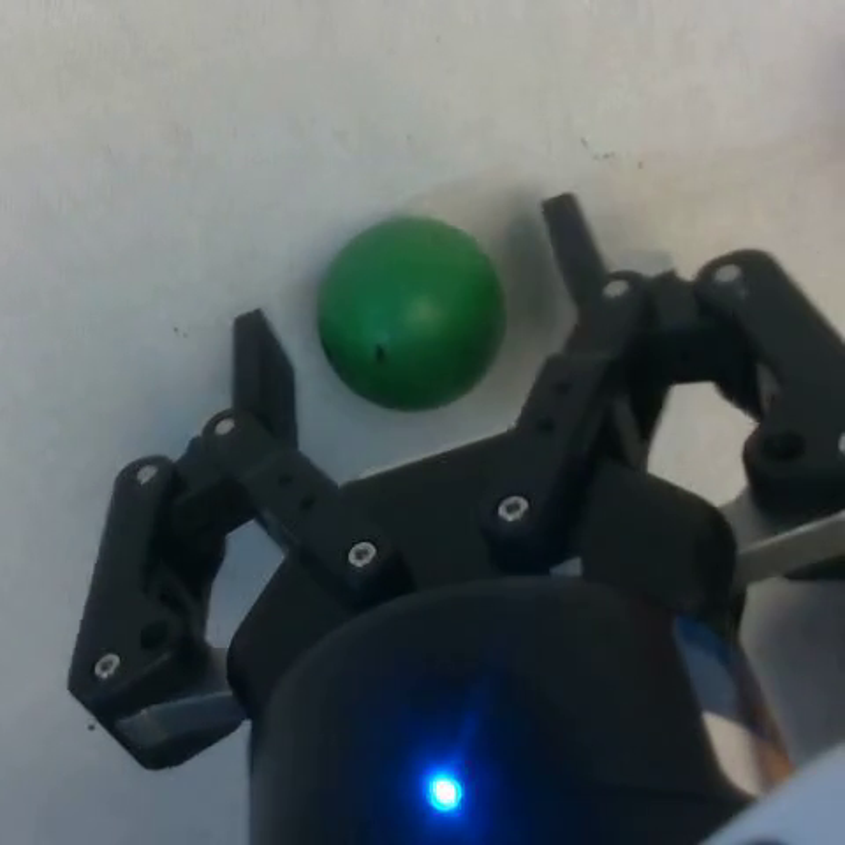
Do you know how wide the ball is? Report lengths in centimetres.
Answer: 4.2 centimetres
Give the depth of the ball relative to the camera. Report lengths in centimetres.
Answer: 22.8 centimetres
